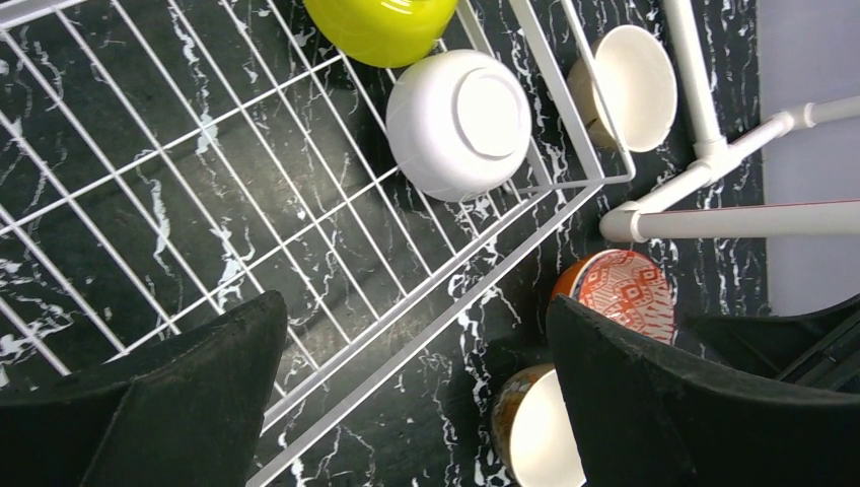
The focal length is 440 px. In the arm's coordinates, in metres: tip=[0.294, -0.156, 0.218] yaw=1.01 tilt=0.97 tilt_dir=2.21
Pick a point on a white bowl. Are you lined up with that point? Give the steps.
White bowl: pixel (457, 116)
Going straight down, the gripper lands at: (290, 269)
Gap right in the image ≈ 0.082 m
Gap up in the image ≈ 0.100 m
Image right, in the arm's axes = (cos(yaw), sin(yaw)) = (cos(1.01), sin(1.01)) = (0.532, 0.847)
Image up, in the arm's axes = (-sin(yaw), cos(yaw)) = (-0.847, 0.532)
Move = gap right × image right + gap up × image up = 0.082 × (0.532, 0.847) + 0.100 × (-0.847, 0.532) = (-0.041, 0.123) m
Target = tip + move = (0.294, -0.156) + (-0.041, 0.123) = (0.253, -0.033) m
Length of the move = √((-0.041)² + 0.123²) = 0.130 m
Lined up (within 0.02 m)? 0.130 ≥ 0.02, so no
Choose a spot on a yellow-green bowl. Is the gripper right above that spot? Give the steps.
Yellow-green bowl: pixel (386, 30)
Going straight down, the gripper lands at: (290, 269)
Gap right in the image ≈ 0.041 m
Gap up in the image ≈ 0.153 m
Image right, in the arm's axes = (cos(yaw), sin(yaw)) = (cos(1.01), sin(1.01)) = (0.532, 0.847)
Image up, in the arm's axes = (-sin(yaw), cos(yaw)) = (-0.847, 0.532)
Move = gap right × image right + gap up × image up = 0.041 × (0.532, 0.847) + 0.153 × (-0.847, 0.532) = (-0.108, 0.116) m
Target = tip + move = (0.294, -0.156) + (-0.108, 0.116) = (0.186, -0.040) m
Length of the move = √((-0.108)² + 0.116²) = 0.158 m
Lined up (within 0.02 m)? 0.158 ≥ 0.02, so no
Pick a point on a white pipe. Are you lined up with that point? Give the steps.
White pipe: pixel (807, 218)
Going straight down, the gripper lands at: (290, 269)
Gap right in the image ≈ 0.316 m
Gap up in the image ≈ 0.039 m
Image right, in the arm's axes = (cos(yaw), sin(yaw)) = (cos(1.01), sin(1.01)) = (0.532, 0.847)
Image up, in the arm's axes = (-sin(yaw), cos(yaw)) = (-0.847, 0.532)
Move = gap right × image right + gap up × image up = 0.316 × (0.532, 0.847) + 0.039 × (-0.847, 0.532) = (0.135, 0.288) m
Target = tip + move = (0.294, -0.156) + (0.135, 0.288) = (0.429, 0.132) m
Length of the move = √(0.135² + 0.288²) = 0.318 m
Lined up (within 0.02 m)? 0.318 ≥ 0.02, so no
